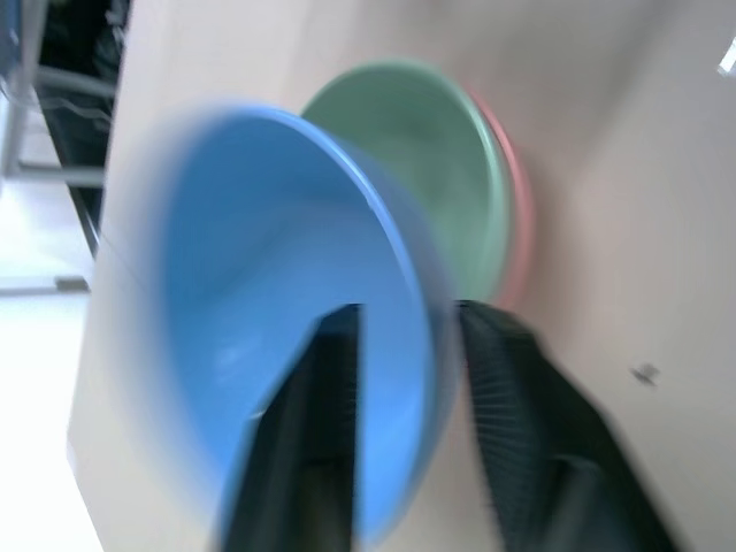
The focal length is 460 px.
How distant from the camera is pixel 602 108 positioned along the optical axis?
0.193 m

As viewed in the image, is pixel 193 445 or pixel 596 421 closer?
pixel 596 421

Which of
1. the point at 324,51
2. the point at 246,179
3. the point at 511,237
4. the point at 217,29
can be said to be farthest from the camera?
the point at 217,29

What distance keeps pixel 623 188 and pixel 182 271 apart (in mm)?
181

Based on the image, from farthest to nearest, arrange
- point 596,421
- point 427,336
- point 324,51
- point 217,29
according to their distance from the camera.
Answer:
point 217,29, point 324,51, point 427,336, point 596,421

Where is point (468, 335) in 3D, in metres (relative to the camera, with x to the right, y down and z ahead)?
(0.019, 0.011, 0.088)

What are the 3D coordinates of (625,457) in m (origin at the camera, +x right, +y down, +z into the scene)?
(0.036, 0.025, 0.063)

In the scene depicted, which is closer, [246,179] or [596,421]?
[596,421]

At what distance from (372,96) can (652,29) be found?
118 millimetres

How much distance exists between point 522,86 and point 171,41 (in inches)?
15.19

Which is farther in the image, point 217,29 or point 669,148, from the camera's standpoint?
point 217,29

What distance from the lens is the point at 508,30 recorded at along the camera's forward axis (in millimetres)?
218

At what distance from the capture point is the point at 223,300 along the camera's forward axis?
174 millimetres

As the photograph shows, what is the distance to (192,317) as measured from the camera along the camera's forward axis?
0.564ft

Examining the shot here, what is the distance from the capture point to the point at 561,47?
0.666 feet

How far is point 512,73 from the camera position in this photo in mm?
216

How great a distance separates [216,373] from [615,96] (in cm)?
19.7

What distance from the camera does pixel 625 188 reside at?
7.39 inches

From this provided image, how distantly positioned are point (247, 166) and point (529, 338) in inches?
4.04

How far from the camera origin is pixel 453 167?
8.71 inches

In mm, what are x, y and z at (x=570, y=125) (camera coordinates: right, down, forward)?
(90, -68, 201)

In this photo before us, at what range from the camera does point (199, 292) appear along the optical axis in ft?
0.565

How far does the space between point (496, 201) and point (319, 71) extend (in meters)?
0.188
